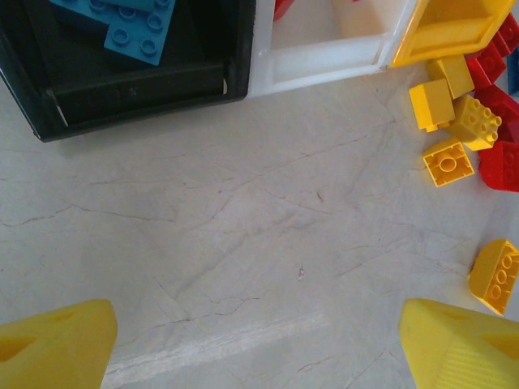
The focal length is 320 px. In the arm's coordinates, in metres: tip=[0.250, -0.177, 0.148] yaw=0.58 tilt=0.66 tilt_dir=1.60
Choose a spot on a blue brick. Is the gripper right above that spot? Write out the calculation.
Blue brick: pixel (138, 32)
Where the gripper would land: (182, 266)
Error right in the image ≈ -0.032 m
Error up in the image ≈ 0.142 m
Image right, in the arm's axes = (cos(yaw), sin(yaw)) = (cos(0.58), sin(0.58)) = (0.836, 0.548)
Image up, in the arm's axes = (-sin(yaw), cos(yaw)) = (-0.548, 0.836)
Move = error right * image right + error up * image up = -0.032 * (0.836, 0.548) + 0.142 * (-0.548, 0.836) = (-0.105, 0.101) m
New position = tip + move = (0.250, -0.177) + (-0.105, 0.101) = (0.145, -0.076) m
Distance to move = sqrt((-0.105)^2 + 0.101^2) = 0.146 m
Lined up (within 0.02 m)? 0.146 >= 0.02, so no
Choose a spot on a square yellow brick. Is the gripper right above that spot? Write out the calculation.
Square yellow brick: pixel (431, 101)
Where the gripper would land: (182, 266)
Error right in the image ≈ 0.212 m
Error up in the image ≈ 0.134 m
Image right, in the arm's axes = (cos(yaw), sin(yaw)) = (cos(0.58), sin(0.58)) = (0.836, 0.548)
Image up, in the arm's axes = (-sin(yaw), cos(yaw)) = (-0.548, 0.836)
Move = error right * image right + error up * image up = 0.212 * (0.836, 0.548) + 0.134 * (-0.548, 0.836) = (0.104, 0.228) m
New position = tip + move = (0.250, -0.177) + (0.104, 0.228) = (0.354, 0.051) m
Distance to move = sqrt(0.104^2 + 0.228^2) = 0.251 m
Lined up (within 0.02 m)? 0.251 >= 0.02, so no
